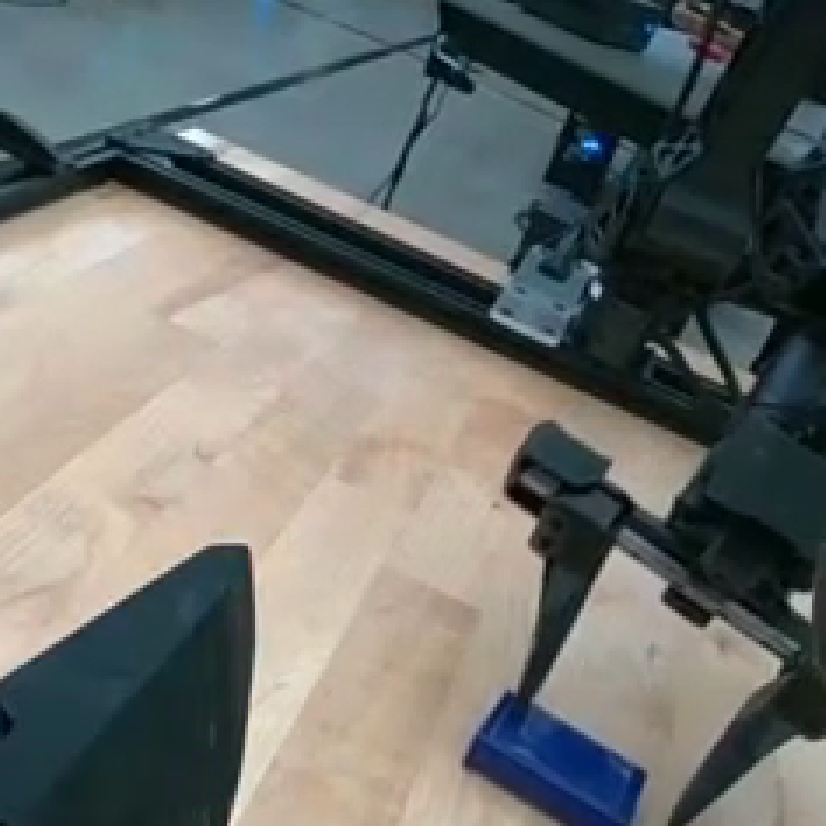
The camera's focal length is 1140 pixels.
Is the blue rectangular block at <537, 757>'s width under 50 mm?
Yes.

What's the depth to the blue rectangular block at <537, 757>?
About 41 cm.

